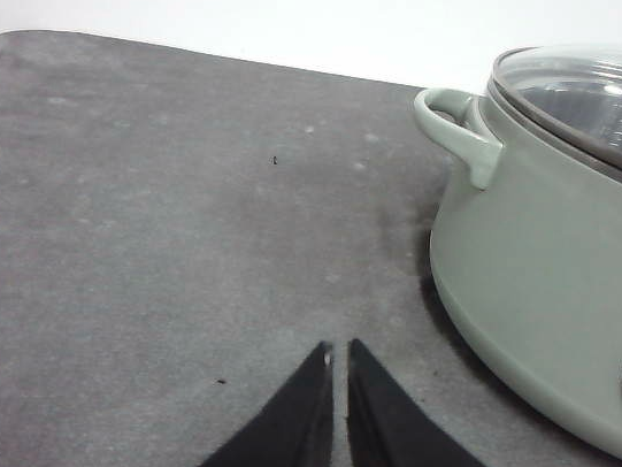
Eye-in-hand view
Taking depth into account, the surface at (106,297) and the surface at (588,104) are 32.8cm apart.
The surface at (588,104) is farther from the camera than the surface at (253,323) by 4.5cm.
The distance between the lens and the surface at (540,12) is 67.1cm.
